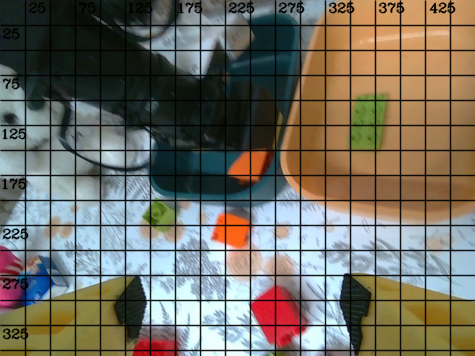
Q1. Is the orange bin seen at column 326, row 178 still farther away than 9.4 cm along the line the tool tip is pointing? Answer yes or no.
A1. Yes

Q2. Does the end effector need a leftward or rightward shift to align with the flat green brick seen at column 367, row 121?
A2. To reach the flat green brick seen at column 367, row 121, the hand has to go right.

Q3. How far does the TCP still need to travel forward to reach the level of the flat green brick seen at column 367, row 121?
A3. To be level with the flat green brick seen at column 367, row 121, the gripper must still advance 22.8 cm.

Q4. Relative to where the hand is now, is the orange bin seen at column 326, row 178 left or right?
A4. The orange bin seen at column 326, row 178 lies to the gripper's right.

